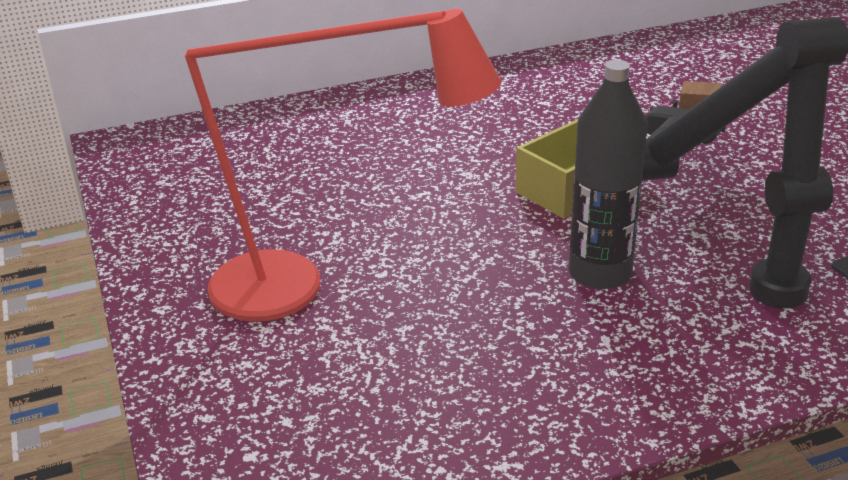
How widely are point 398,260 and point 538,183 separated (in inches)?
10.09

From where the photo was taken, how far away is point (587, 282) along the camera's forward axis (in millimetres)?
1431

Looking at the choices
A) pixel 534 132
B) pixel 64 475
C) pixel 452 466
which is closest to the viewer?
pixel 452 466

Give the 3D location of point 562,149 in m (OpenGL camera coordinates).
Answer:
(0.220, 0.144, -1.665)

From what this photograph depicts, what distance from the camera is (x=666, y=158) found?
4.604 feet

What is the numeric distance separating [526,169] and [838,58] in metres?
0.51

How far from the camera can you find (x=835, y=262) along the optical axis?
1.45 metres

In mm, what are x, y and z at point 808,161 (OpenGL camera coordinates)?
(469, 96, -1282)

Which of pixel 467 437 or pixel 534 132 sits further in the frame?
pixel 534 132

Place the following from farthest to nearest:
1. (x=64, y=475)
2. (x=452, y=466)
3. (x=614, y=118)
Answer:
(x=64, y=475), (x=614, y=118), (x=452, y=466)

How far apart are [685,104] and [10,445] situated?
157.2cm

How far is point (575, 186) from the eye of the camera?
1.38 metres

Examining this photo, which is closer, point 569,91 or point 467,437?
point 467,437

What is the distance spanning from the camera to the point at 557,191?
1562 millimetres

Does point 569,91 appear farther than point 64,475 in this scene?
No

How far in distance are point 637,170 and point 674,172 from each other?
0.11 meters

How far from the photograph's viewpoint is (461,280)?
1453mm

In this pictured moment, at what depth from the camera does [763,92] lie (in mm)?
1289

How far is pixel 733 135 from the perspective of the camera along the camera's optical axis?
177.4 centimetres

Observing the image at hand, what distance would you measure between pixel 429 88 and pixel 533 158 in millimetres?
437

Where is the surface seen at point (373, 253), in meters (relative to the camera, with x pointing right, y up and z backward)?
(-0.073, -0.019, -1.513)

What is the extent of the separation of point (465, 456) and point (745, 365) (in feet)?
1.24

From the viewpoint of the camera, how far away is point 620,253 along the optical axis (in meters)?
1.40
